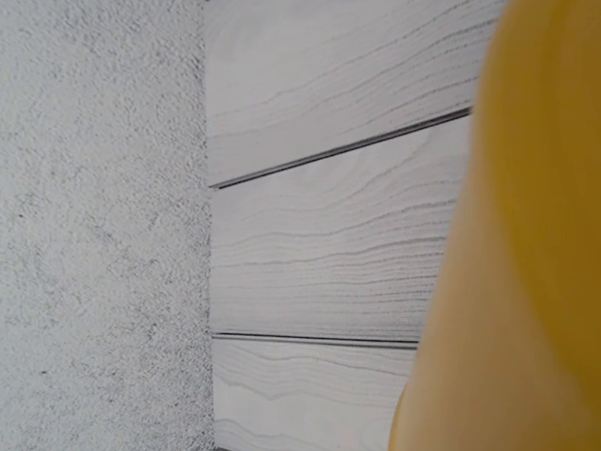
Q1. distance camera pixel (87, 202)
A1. 42.9 cm

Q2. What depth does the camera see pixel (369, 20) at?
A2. 39.2 cm

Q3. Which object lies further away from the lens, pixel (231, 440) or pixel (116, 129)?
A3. Pixel (231, 440)

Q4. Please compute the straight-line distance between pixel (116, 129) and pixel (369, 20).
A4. 20.1 cm

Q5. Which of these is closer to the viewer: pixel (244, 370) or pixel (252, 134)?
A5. Pixel (252, 134)

